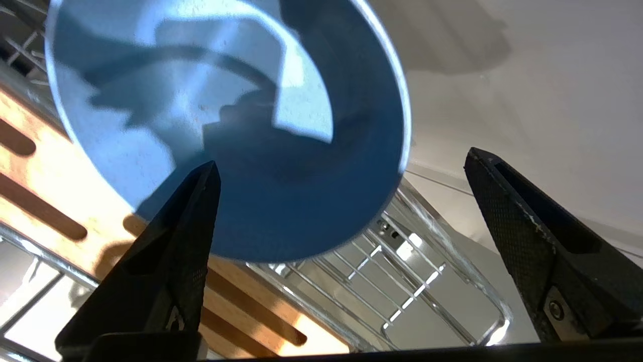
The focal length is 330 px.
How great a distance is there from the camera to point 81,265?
0.137 meters

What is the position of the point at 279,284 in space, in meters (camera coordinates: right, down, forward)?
(-0.019, 0.053, 0.164)

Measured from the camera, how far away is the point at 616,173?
0.668 feet

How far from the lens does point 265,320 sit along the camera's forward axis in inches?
6.38

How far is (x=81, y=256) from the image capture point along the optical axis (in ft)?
0.447

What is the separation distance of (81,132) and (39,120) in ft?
0.098

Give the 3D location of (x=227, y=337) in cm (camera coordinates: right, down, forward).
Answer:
(-4.5, 7.8, 15.9)

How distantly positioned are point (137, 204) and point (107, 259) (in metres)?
0.036

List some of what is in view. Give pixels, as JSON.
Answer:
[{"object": "blue bowl", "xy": [226, 125]}]

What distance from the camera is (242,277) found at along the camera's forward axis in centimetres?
15.5

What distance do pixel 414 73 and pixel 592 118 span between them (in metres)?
0.134

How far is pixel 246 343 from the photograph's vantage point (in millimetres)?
162

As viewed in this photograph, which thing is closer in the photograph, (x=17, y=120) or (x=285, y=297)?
(x=17, y=120)

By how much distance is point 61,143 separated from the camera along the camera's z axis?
12.7 centimetres

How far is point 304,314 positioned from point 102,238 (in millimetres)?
100

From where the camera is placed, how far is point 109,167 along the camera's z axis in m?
0.120
